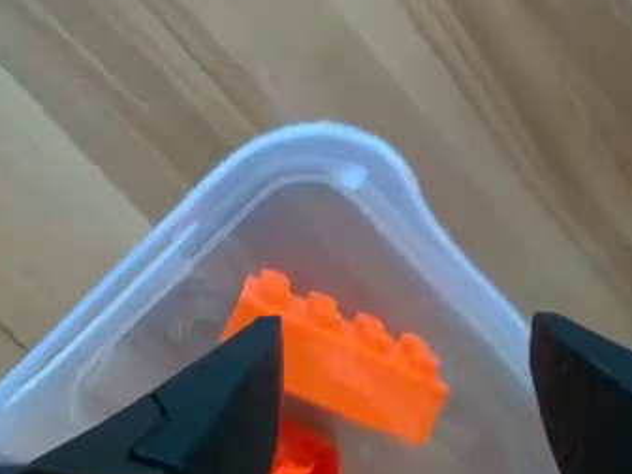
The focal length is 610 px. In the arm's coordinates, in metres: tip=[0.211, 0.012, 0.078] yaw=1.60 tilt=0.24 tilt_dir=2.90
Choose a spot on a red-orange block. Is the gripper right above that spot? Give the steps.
Red-orange block: pixel (363, 373)
Going straight down, the gripper lands at: (367, 254)
Gap right in the image ≈ -0.003 m
Gap up in the image ≈ -0.029 m
Image right, in the arm's axes = (cos(yaw), sin(yaw)) = (cos(1.60), sin(1.60)) = (-0.029, 1.000)
Image up, in the arm's axes = (-sin(yaw), cos(yaw)) = (-1.000, -0.029)
Move = gap right * image right + gap up * image up = -0.003 * (-0.029, 1.000) + (-0.029) * (-1.000, -0.029) = (0.029, -0.002) m
Target = tip + move = (0.211, 0.012) + (0.029, -0.002) = (0.240, 0.010) m
Distance to move = sqrt(0.029^2 + (-0.002)^2) = 0.029 m
Lined up (within 0.02 m)? 0.029 >= 0.02, so no
